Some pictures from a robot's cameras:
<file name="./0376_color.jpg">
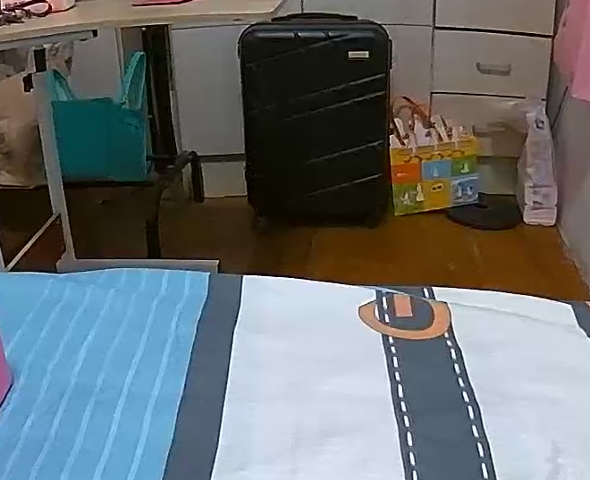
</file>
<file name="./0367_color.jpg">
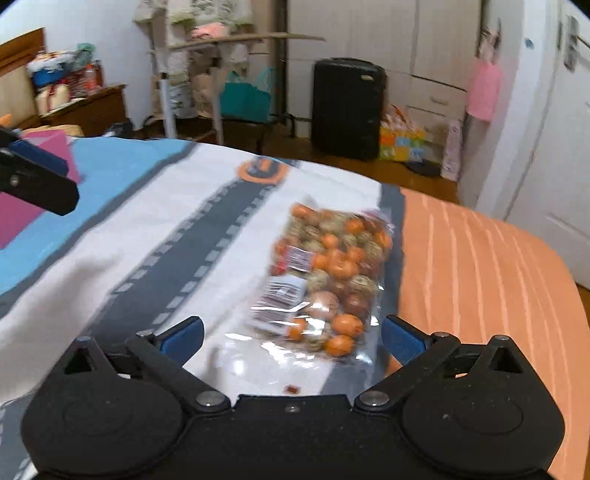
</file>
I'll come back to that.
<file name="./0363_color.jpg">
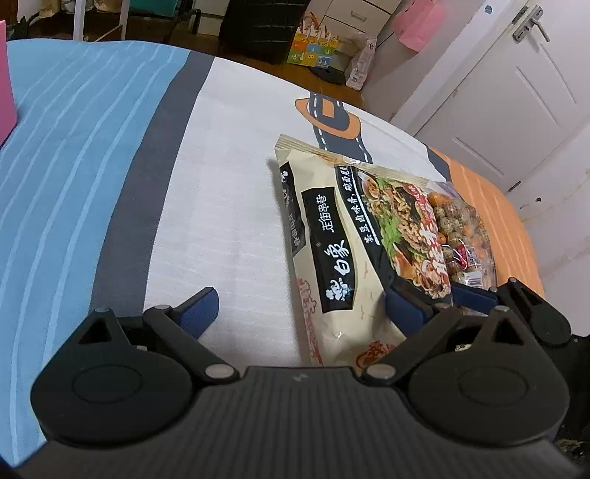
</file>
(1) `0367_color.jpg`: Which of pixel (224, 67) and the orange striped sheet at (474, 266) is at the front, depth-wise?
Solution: The orange striped sheet at (474, 266).
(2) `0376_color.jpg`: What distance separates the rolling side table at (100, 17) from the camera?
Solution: 3.3 feet.
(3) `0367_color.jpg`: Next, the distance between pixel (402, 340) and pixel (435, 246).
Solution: 0.7 feet.
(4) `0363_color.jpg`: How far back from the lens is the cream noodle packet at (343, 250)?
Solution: 0.5 feet.
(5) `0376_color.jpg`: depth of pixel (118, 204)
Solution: 6.0 feet.
